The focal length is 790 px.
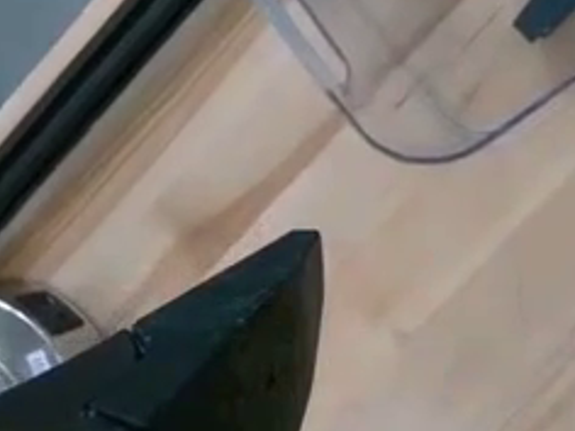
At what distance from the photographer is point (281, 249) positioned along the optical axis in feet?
0.33

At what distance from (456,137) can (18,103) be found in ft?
0.72

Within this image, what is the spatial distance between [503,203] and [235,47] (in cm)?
14.9

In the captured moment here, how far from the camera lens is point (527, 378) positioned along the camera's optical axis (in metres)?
0.34

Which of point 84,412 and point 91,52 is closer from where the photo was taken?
point 84,412

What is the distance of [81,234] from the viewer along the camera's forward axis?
422 mm

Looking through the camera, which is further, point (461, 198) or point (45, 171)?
point (45, 171)

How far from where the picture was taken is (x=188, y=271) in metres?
0.40

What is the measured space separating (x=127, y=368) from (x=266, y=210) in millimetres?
311

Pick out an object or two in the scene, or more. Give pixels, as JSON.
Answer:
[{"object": "clear bin", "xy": [398, 127]}]

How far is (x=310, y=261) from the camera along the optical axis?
101mm

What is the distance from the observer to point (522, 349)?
1.105 ft

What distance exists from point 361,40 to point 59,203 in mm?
175

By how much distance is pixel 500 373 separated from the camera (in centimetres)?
34.1

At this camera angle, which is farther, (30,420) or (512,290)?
(512,290)

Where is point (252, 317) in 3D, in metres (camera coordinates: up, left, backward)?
(-0.010, 0.003, -0.082)

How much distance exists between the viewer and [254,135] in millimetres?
384

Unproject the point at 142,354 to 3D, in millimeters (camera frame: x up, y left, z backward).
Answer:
(-12, 12, -75)
